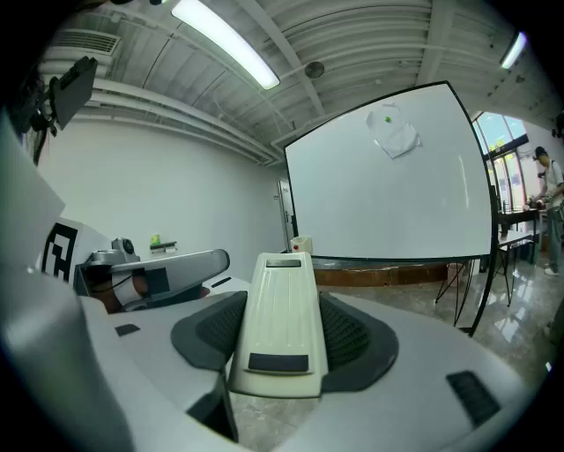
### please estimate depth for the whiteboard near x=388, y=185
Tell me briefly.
The whiteboard near x=388, y=185 sits 0.57 metres from the camera.

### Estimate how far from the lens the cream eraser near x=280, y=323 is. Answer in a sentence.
Relative to the camera, the cream eraser near x=280, y=323 sits at a depth of 0.07 metres.

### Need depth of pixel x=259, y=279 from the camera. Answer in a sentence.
The distance from the camera to pixel x=259, y=279 comes out to 0.09 metres.

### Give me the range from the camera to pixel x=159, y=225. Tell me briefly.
In camera coordinates, pixel x=159, y=225 has a depth of 1.21 metres.

